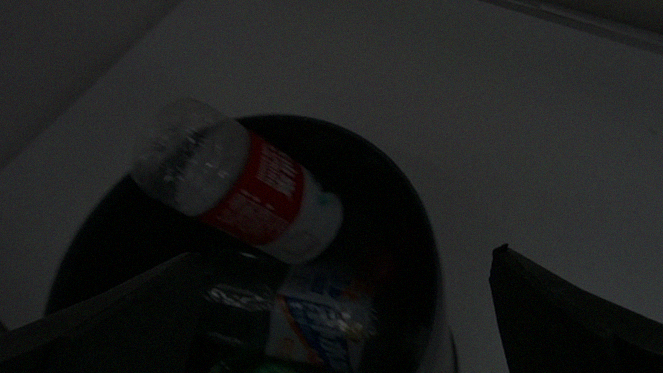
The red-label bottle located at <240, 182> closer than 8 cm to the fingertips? no
